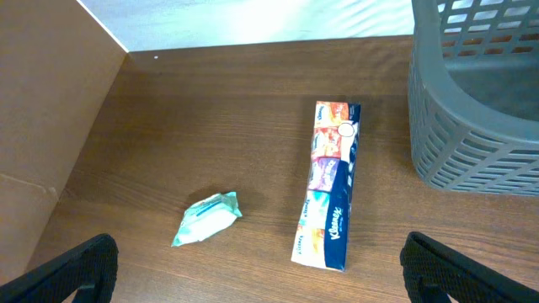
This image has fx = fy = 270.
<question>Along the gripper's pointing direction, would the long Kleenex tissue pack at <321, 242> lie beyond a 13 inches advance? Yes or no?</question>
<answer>No</answer>
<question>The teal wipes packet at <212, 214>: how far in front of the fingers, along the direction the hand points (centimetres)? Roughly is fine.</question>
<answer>29</answer>
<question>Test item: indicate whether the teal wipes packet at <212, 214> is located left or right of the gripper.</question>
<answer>left</answer>
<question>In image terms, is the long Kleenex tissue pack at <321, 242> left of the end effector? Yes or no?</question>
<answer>No</answer>
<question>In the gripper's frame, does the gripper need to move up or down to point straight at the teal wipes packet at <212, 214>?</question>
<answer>down</answer>
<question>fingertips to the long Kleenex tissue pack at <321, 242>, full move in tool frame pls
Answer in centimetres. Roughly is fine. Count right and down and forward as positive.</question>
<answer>7, 21, 22</answer>
